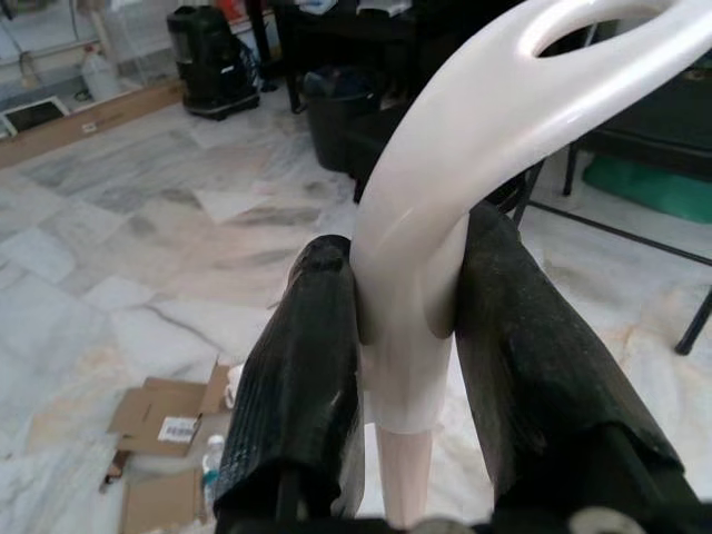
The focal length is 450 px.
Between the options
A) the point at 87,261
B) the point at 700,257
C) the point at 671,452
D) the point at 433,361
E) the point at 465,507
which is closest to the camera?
the point at 671,452

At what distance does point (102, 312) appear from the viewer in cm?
110.4

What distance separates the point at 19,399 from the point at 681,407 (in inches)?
51.73

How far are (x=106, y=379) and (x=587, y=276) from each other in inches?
44.14

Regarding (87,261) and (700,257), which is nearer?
(700,257)

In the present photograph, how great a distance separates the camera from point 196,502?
2.405 ft

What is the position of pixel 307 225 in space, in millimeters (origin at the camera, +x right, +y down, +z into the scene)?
(-144, -98, 1302)

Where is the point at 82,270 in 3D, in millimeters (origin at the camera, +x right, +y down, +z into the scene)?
(-760, 34, 1232)

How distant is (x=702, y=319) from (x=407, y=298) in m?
1.053

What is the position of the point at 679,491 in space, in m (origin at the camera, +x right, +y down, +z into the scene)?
(0.047, 0.034, 0.065)

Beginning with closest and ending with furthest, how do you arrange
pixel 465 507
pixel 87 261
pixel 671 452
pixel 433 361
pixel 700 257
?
pixel 671 452
pixel 433 361
pixel 465 507
pixel 700 257
pixel 87 261

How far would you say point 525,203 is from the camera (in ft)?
3.379

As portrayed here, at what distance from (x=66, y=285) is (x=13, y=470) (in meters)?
0.504

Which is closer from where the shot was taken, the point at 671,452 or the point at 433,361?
the point at 671,452

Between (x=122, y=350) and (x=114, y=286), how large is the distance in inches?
9.45

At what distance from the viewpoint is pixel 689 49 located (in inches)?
2.92

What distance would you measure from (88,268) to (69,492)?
2.080 feet

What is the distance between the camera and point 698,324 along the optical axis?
88.2cm

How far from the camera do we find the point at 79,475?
810mm

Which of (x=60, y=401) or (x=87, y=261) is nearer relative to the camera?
(x=60, y=401)

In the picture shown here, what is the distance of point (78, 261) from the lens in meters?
1.263

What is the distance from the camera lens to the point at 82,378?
3.150 ft

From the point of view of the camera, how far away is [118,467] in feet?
2.615
